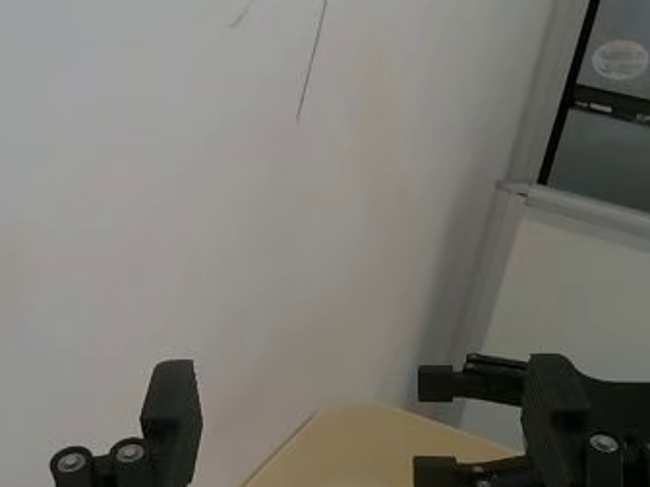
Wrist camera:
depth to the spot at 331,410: 587 millimeters
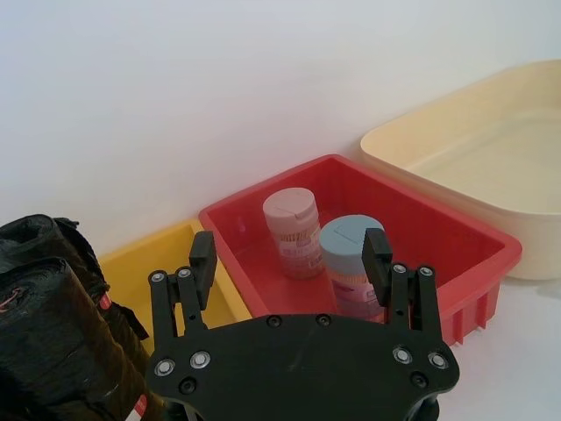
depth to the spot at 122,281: 343 millimeters
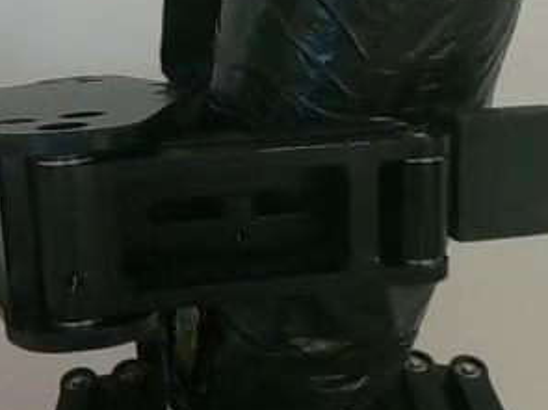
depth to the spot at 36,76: 275 millimeters
